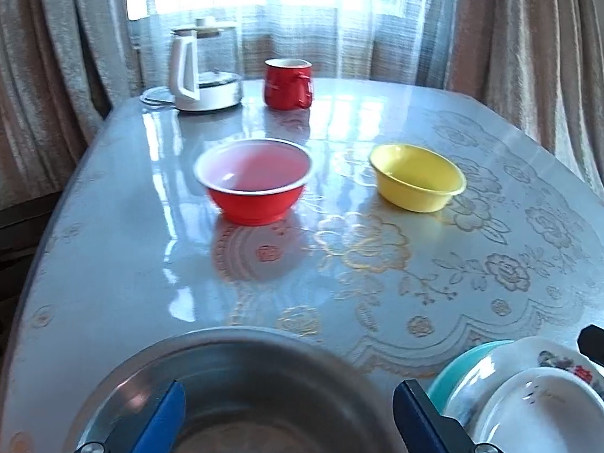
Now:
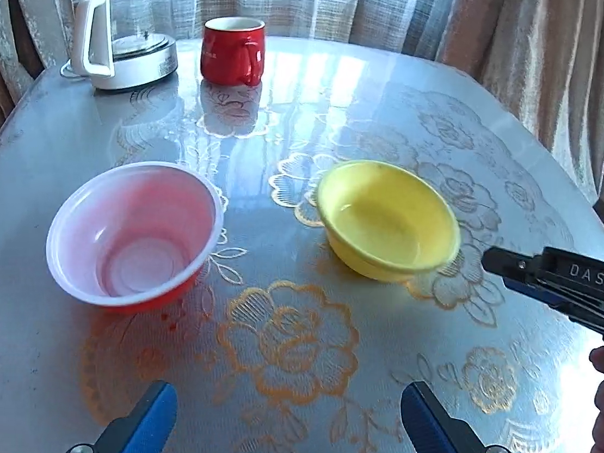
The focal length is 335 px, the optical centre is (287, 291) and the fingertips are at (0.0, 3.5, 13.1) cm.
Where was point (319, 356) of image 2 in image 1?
[384, 249]
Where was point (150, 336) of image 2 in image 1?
[265, 238]
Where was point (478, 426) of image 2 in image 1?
[505, 298]
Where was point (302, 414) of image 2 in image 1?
[379, 279]
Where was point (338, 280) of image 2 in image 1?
[389, 212]
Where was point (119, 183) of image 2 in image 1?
[235, 150]
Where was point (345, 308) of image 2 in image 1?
[396, 226]
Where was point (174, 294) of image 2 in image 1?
[282, 214]
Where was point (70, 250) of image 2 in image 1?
[209, 180]
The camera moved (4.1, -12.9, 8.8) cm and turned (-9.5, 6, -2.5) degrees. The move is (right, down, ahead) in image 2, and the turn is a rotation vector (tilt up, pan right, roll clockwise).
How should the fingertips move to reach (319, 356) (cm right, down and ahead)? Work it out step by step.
Same point in image 1: (384, 249)
Lens distortion: small
Corrected for the turn = (384, 249) rotated by (9.5, -6, 2.5) degrees = (352, 196)
Disparity in y = 196 − 356 = -160 px
Pixels from centre = 196 − 291 = -95 px
Depth = (focal length × move down − pixels from centre × move ahead) / disparity = (335 × (-12.9) − (-95) × 8.8) / (-160) = (-4321.5 − (-836)) / (-160) = -3485.5 / (-160) = 21.8 cm
Right of the camera = (x − centre x) × depth / focal length = (319 − 287) × 21.8 / 335 = 2.1 cm
Down from the camera = (y − centre y) × depth / focal length = (356 − 291) × 21.8 / 335 = 4.2 cm
Offset = (right, down, depth) − fingertips = (2.1, 4.2, 21.8) − (0.0, 3.5, 13.1) = (2.1, 0.7, 8.7) cm
Between the fingers? no
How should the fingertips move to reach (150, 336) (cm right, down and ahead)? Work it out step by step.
Same point in image 1: (265, 238)
Lens distortion: small
Corrected for the turn = (265, 238) rotated by (9.5, -6, 2.5) degrees = (231, 176)
Disparity in y = 176 − 336 = -160 px
Pixels from centre = 176 − 291 = -115 px
Depth = (focal length × move down − pixels from centre × move ahead) / disparity = (335 × (-12.9) − (-115) × 8.8) / (-160) = (-4321.5 − (-1012)) / (-160) = -3309.5 / (-160) = 20.7 cm
Right of the camera ≈ -9.1 cm
Down from the camera ≈ 3.0 cm
Offset = (right, down, depth) − fingertips = (-9.1, 3.0, 20.7) − (0.0, 3.5, 13.1) = (-9.1, -0.5, 7.6) cm
Between the fingers? no
